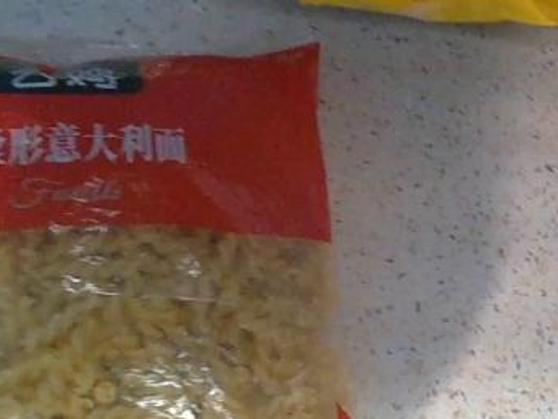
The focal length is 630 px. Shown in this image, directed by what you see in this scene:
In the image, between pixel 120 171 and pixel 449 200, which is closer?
pixel 120 171

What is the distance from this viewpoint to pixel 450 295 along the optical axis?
0.255 meters

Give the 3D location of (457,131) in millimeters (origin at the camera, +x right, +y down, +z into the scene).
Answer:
(81, -35, 285)

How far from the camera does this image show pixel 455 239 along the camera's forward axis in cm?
26.5

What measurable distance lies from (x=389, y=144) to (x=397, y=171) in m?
0.013

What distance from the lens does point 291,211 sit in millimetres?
218

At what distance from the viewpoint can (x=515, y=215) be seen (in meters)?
0.275

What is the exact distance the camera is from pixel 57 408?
18.1 cm

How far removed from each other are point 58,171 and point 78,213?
14mm

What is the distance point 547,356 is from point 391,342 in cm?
6.9

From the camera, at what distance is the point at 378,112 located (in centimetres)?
28.1

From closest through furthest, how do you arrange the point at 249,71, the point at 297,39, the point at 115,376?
1. the point at 115,376
2. the point at 249,71
3. the point at 297,39

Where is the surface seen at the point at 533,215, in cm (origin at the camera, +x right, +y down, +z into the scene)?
(11.3, 0.3, 27.6)

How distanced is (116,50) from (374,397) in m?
0.175

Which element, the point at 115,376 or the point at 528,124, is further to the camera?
the point at 528,124

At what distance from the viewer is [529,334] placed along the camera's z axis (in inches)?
10.05

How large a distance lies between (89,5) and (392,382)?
19.9cm

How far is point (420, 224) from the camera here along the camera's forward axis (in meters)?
0.264

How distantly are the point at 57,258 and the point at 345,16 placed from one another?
177 mm

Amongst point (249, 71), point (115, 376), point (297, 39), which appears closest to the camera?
point (115, 376)

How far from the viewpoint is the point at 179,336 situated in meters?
0.195

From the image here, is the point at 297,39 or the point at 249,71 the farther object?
the point at 297,39

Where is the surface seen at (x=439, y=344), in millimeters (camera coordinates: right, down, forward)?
(65, 54, 247)
